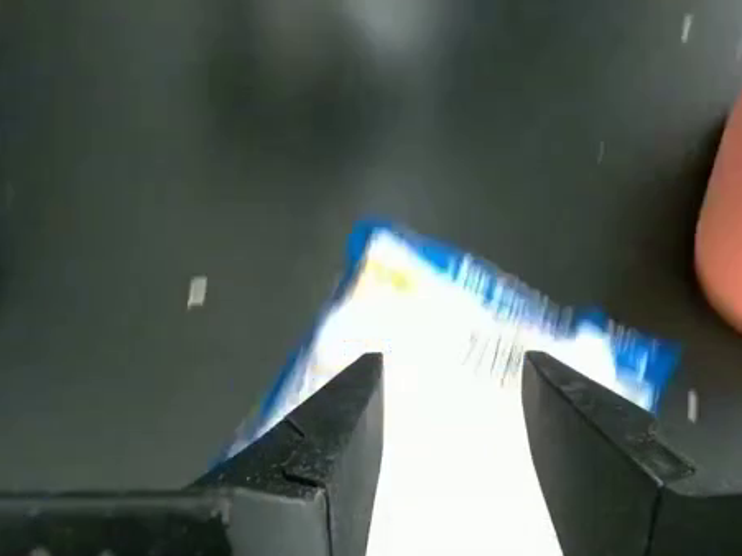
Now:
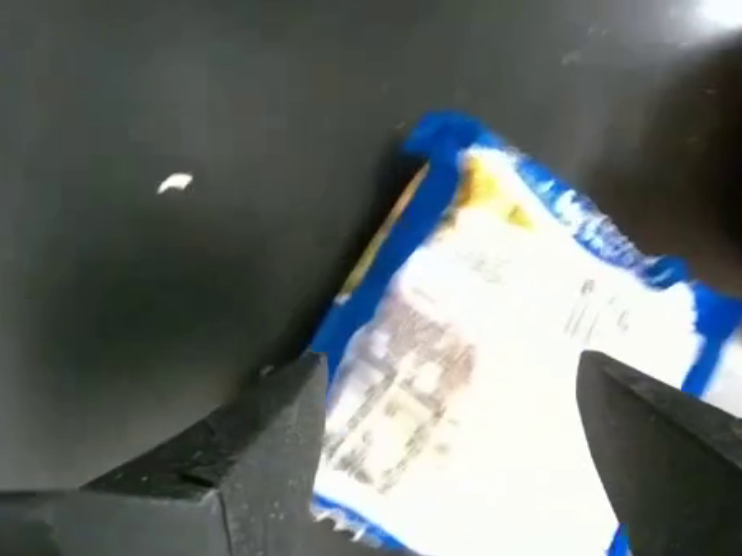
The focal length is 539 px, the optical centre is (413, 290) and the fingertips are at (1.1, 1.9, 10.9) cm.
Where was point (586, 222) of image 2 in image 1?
[486, 282]
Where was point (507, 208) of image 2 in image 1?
[393, 277]
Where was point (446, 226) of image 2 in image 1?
[348, 296]
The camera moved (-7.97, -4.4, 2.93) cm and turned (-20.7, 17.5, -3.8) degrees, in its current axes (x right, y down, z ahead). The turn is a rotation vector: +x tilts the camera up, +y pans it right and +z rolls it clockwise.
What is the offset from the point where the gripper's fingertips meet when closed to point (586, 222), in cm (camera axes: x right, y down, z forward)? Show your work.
Same point in image 1: (486, 282)
Lens distortion: small
Corrected for the turn = (486, 282) rotated by (20.7, -17.5, 3.8) degrees = (325, 75)
Shift in x = 325 - 586 = -261 px
Pixels from centre = 325 - 413 = -88 px
Depth = (focal length * move right - pixels from centre * move ahead) / shift = (539 * (-7.97) - (-88) * 2.93) / (-261) = (-4295.83 - (-257.84)) / (-261) = -4037.99 / (-261) = 15.5 cm
Right of the camera = (x - centre x) * depth / focal length = (586 - 413) * 15.5 / 539 = 5.0 cm
Down from the camera = (y - centre y) * depth / focal length = (222 - 290) * 15.5 / 539 = -2.0 cm
From the fingertips = (right, down, depth) - fingertips = (5.0, -2.0, 15.5) - (1.1, 1.9, 10.9) = (3.9, -3.9, 4.6) cm
Between the fingers? no
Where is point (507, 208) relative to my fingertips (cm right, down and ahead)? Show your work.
Same point in image 1: (393, 277)
Lens distortion: small
Corrected for the turn = (393, 277) rotated by (20.7, -17.5, 3.8) degrees = (218, 54)
Shift in x = 218 - 507 = -289 px
Pixels from centre = 218 - 413 = -195 px
Depth = (focal length * move right - pixels from centre * move ahead) / shift = (539 * (-7.97) - (-195) * 2.93) / (-289) = (-4295.83 - (-571.35)) / (-289) = -3724.48 / (-289) = 12.9 cm
Right of the camera = (x - centre x) * depth / focal length = (507 - 413) * 12.9 / 539 = 2.2 cm
Down from the camera = (y - centre y) * depth / focal length = (208 - 290) * 12.9 / 539 = -2.0 cm
From the fingertips = (right, down, depth) - fingertips = (2.2, -2.0, 12.9) - (1.1, 1.9, 10.9) = (1.1, -3.9, 2.0) cm
Between the fingers? no
